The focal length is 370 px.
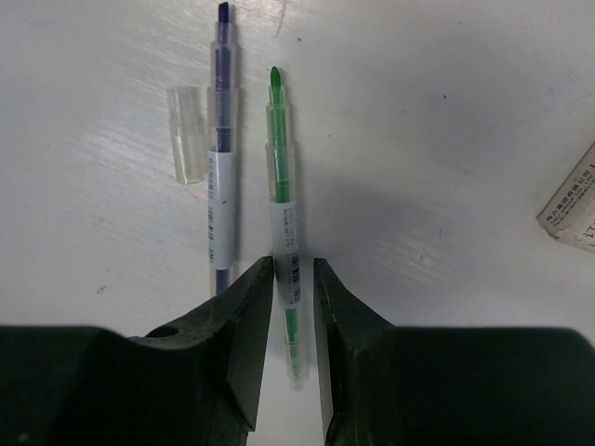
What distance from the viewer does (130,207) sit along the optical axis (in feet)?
0.48

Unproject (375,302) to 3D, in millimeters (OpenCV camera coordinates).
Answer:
(30, 36, 159)

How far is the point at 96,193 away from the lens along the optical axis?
143 millimetres

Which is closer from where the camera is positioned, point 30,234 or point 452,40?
point 452,40

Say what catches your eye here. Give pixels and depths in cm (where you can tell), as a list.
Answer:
- clear cap (186,133)
- green pen (284,213): 13.8 cm
- purple pen (220,158): 13.1 cm

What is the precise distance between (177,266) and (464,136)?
124 mm

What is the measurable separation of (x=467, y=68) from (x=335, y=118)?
0.04 meters

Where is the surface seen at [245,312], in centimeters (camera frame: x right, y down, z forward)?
(-1.6, 2.5, 9.7)

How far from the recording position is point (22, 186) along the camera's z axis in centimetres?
14.4

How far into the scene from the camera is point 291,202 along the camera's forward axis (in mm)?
137

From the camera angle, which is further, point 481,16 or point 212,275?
point 212,275

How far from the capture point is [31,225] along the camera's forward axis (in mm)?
151

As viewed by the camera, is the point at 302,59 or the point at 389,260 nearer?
the point at 302,59

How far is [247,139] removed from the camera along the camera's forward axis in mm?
130

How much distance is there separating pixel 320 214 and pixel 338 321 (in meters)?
0.06

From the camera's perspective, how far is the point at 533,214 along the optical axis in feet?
0.45

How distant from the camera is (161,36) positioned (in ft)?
0.38
